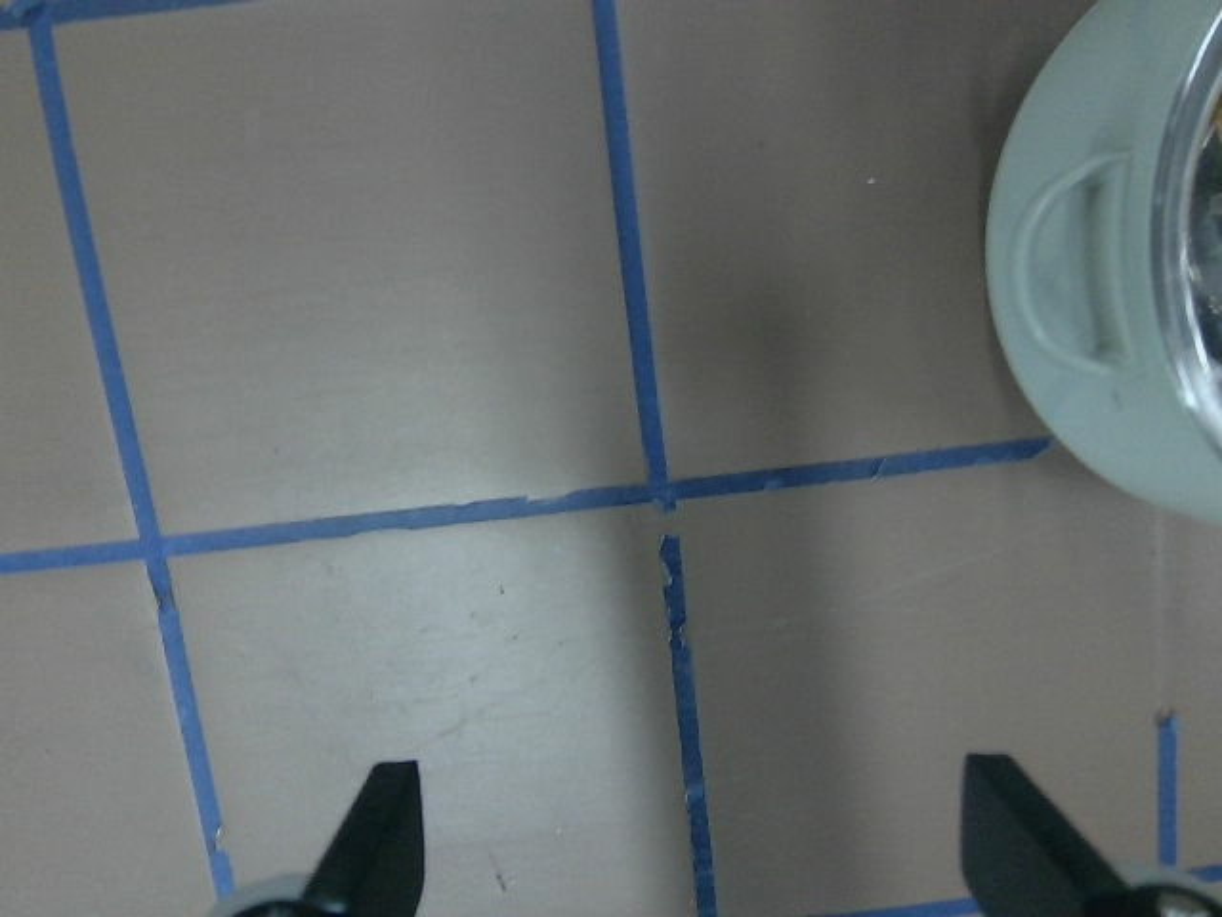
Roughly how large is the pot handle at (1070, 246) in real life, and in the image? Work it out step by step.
Actual size ≈ 7.0 cm
Opposite edges: (1069, 173), (1073, 366)
Size in the image = √((1073 - 1069)² + (366 - 173)²) = 193 px
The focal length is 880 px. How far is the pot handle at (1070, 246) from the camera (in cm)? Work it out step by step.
Distance = focal length · actual size / size in the image = 880 · 7.0 / 193 = 31.9 cm
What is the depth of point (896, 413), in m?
0.411
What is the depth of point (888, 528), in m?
0.421
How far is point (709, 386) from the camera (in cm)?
40.7
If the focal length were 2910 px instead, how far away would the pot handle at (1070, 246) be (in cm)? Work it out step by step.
Distance = focal length · actual size / size in the image = 2910 · 7.0 / 193 = 105.5 cm
